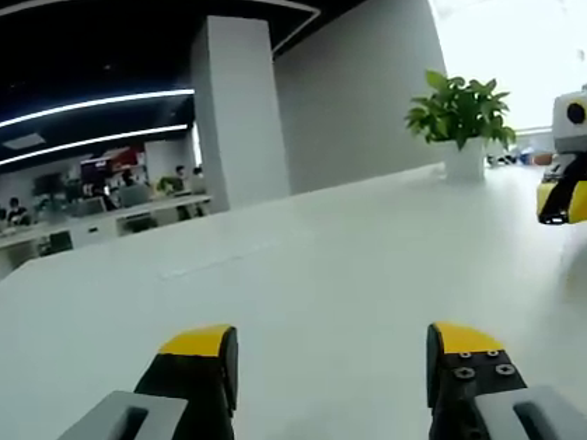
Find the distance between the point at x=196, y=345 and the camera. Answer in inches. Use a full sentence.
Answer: Along the camera's viewing axis, the point at x=196, y=345 is 3.7 inches out.
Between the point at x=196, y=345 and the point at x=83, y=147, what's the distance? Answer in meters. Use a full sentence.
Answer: Between the point at x=196, y=345 and the point at x=83, y=147, the distance is 5.601 meters.
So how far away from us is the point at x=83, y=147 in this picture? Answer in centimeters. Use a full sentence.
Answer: From where the picture was taken, the point at x=83, y=147 is about 413.3 centimeters away.
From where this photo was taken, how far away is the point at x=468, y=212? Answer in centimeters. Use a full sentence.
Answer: The point at x=468, y=212 is at a depth of 41.8 centimeters.
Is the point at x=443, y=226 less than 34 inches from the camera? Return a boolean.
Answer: True
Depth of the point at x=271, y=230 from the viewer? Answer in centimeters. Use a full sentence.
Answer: From the lens, the point at x=271, y=230 is about 54.5 centimeters away.
